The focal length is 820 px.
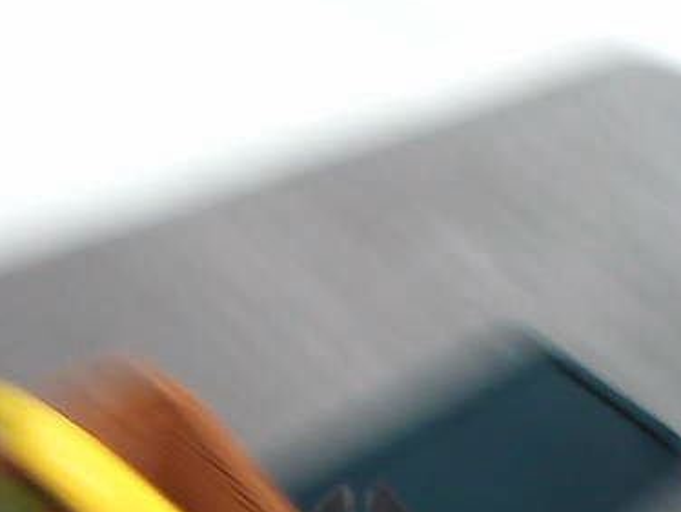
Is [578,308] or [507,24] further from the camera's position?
[507,24]

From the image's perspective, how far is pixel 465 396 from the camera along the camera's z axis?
0.614 m

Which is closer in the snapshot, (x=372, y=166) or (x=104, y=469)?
(x=104, y=469)

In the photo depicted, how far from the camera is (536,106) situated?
1087mm

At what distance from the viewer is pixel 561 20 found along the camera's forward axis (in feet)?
3.457

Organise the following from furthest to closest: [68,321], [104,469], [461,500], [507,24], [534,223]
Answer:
[507,24] → [534,223] → [68,321] → [461,500] → [104,469]

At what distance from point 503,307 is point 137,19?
0.395 m

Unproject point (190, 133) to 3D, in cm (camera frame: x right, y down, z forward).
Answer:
(-14.3, -11.6, 80.2)

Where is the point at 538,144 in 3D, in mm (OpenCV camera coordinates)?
(235, -132, 989)

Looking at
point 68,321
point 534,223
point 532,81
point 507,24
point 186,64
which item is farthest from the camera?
point 532,81

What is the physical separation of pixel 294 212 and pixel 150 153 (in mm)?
151

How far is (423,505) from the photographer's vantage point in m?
0.524

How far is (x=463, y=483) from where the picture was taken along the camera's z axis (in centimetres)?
54.0

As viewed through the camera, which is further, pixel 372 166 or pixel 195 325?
pixel 372 166

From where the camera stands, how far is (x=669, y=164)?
95.1 cm

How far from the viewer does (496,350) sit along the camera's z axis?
26.15 inches

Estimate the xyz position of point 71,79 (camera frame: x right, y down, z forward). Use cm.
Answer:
(-22.2, -14.6, 70.6)

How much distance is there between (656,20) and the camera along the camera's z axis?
1154mm

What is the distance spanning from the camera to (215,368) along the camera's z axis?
640mm

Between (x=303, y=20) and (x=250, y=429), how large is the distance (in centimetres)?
42.6

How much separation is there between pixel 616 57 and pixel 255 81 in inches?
22.32

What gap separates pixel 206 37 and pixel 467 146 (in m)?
0.349

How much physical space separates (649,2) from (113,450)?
0.954 metres
